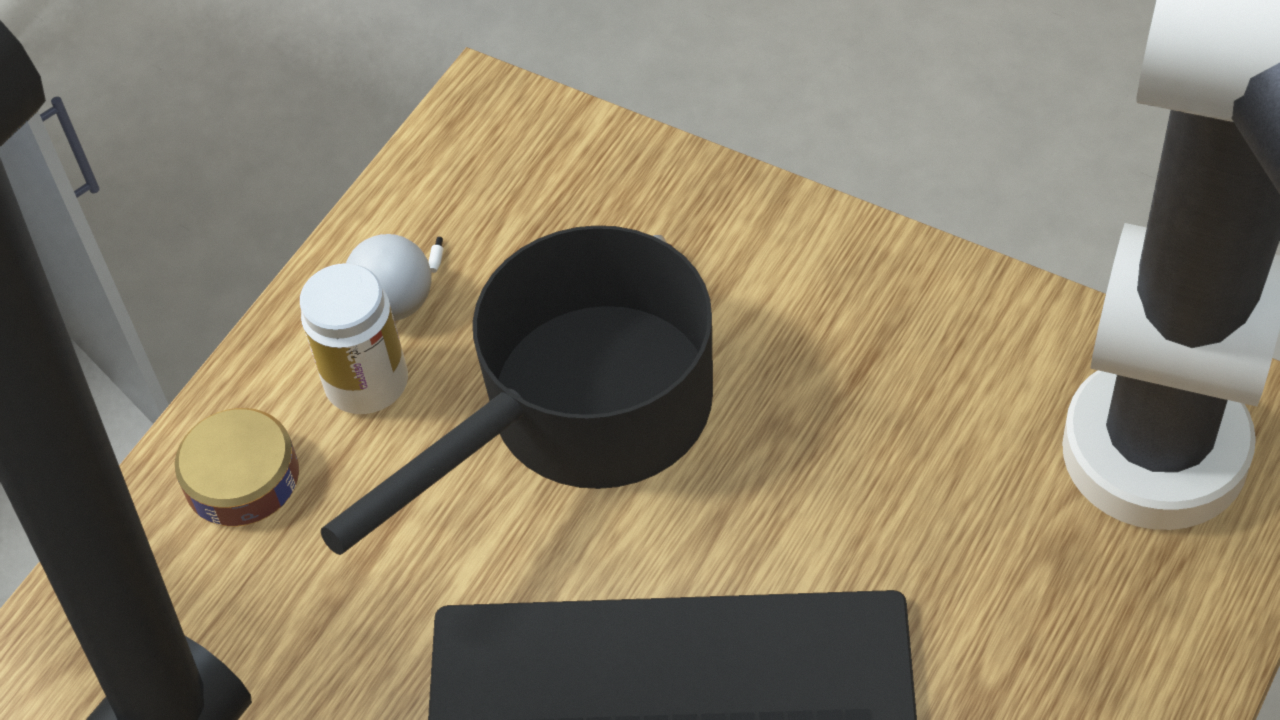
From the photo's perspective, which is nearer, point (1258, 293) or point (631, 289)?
point (1258, 293)

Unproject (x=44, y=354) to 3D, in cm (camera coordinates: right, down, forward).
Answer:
(-24.4, -0.2, 83.8)

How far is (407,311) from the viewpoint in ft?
5.078

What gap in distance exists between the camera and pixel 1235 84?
986 mm

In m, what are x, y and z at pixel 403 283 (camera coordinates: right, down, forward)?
(-0.177, -0.057, 1.531)

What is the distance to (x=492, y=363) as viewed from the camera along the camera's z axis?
1.512 m

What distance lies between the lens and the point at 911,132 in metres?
2.757

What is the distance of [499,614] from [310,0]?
5.774ft

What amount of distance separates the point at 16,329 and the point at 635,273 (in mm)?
758

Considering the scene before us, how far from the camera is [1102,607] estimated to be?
139.6 cm

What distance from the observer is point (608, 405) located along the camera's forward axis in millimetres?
1514

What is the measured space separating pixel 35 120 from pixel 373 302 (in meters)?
0.762

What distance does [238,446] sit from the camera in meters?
1.477

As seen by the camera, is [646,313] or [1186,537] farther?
[646,313]

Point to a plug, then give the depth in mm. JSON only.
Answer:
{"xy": [436, 255], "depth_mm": 1601}

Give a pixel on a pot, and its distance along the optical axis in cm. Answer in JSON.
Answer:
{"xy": [575, 356], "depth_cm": 154.2}

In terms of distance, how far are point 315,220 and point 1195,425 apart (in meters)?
1.601

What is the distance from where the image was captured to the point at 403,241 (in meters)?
1.546

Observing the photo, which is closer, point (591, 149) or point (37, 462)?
point (37, 462)
